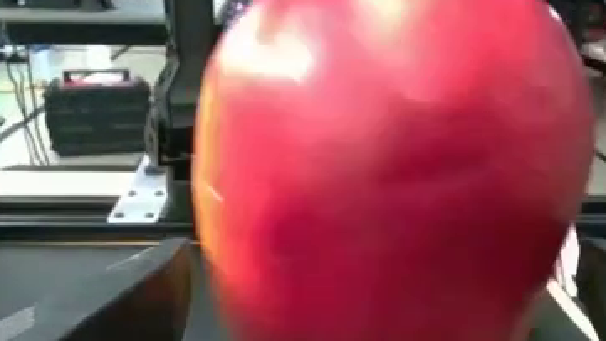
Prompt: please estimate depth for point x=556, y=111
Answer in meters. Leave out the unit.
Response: 0.081

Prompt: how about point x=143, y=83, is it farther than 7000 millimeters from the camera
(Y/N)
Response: N

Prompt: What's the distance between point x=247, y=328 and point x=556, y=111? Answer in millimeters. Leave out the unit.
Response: 64

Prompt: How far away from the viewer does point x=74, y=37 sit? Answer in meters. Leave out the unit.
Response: 1.108

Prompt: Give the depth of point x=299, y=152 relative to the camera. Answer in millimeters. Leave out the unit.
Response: 81

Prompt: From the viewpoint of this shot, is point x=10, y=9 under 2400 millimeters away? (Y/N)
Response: Y

